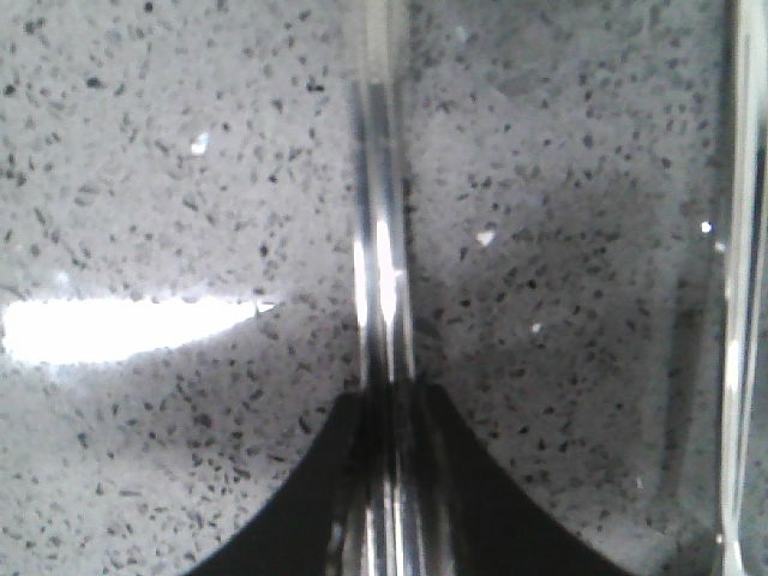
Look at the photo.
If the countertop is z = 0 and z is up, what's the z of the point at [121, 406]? Its height is 0.0 cm.
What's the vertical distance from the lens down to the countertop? The camera is at 11.6 cm.
